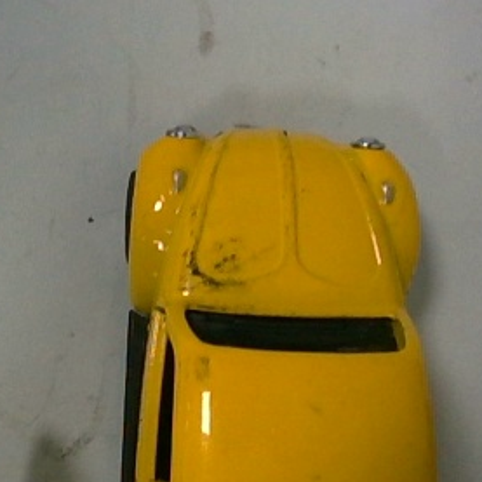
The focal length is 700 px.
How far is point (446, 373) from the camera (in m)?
0.135
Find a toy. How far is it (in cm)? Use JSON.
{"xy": [284, 404], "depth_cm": 9.0}
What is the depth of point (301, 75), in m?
0.151
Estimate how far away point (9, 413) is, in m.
0.124
